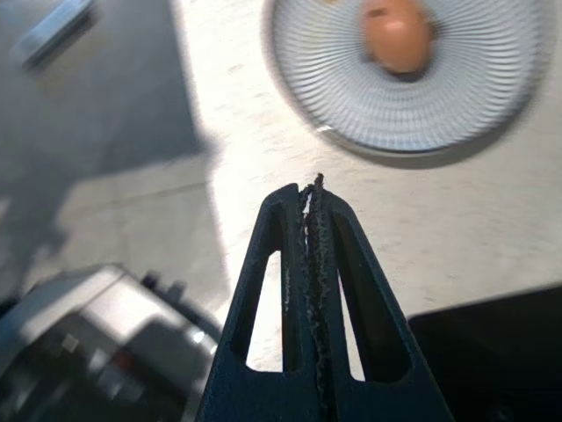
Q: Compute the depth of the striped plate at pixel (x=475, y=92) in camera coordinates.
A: 37.1 centimetres
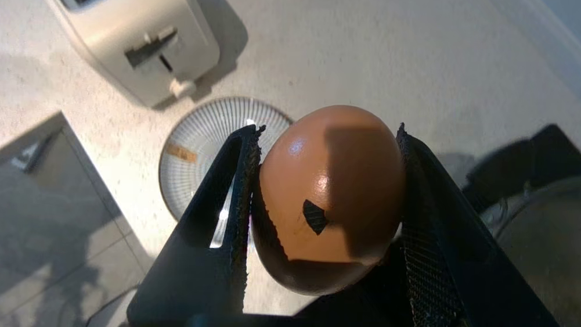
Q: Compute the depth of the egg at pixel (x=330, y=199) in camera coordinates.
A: 9.1 centimetres
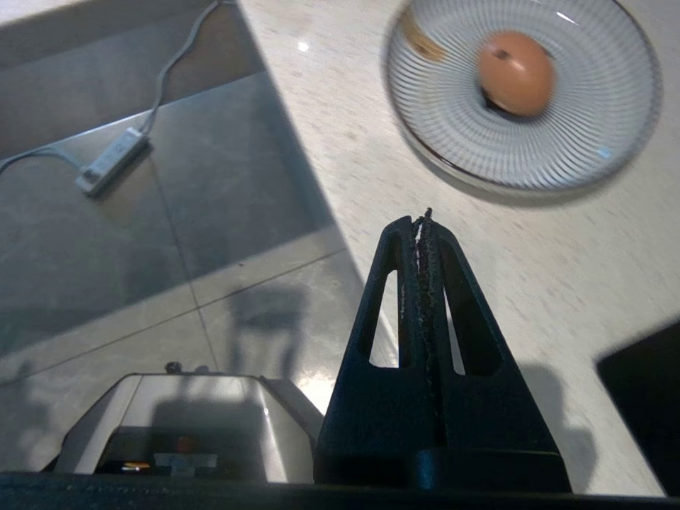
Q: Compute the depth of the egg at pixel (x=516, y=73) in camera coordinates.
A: 28.8 centimetres
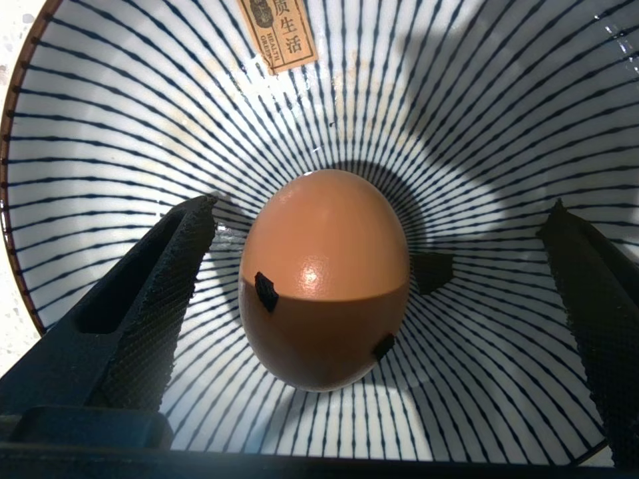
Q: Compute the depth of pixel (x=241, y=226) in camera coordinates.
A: 13.0 centimetres
